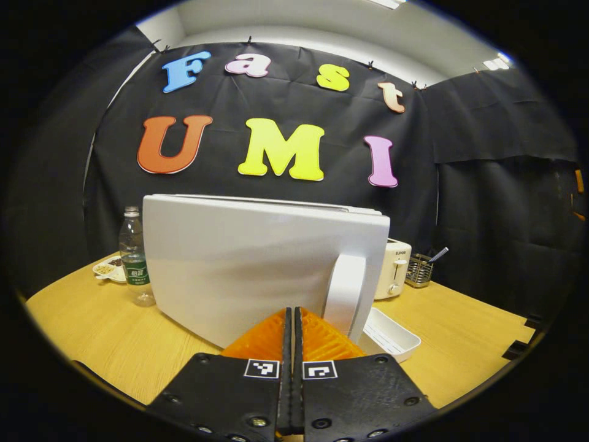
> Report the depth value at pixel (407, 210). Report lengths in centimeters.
About 89.2 centimeters.
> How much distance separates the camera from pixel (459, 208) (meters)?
About 0.772 meters.
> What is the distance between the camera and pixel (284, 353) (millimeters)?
About 79 millimeters.
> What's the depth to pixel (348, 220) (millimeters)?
About 143 millimeters.
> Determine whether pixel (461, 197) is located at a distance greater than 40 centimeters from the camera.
Yes.
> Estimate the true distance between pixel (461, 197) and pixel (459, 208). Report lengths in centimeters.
About 7.0 centimeters.
